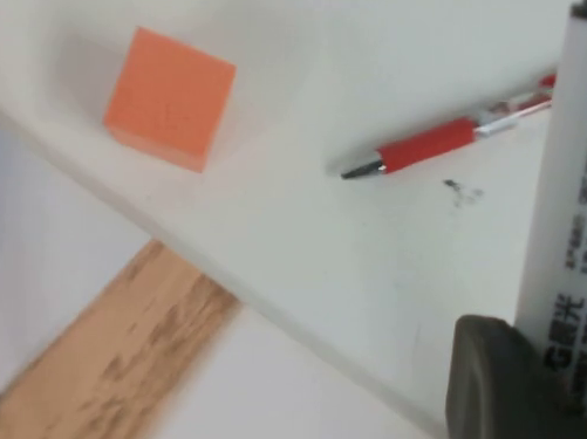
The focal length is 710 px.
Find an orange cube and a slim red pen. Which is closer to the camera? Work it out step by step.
Orange cube: at (169, 96), depth ≈ 24.4 cm
Slim red pen: at (444, 143), depth ≈ 28.6 cm
Comparison: 24.4 < 28.6
Answer: orange cube
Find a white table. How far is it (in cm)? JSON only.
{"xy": [321, 39], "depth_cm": 27.9}
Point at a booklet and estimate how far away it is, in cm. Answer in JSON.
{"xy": [25, 240], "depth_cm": 25.8}
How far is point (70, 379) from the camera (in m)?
0.259
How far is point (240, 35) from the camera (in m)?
0.276
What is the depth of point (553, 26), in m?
0.294
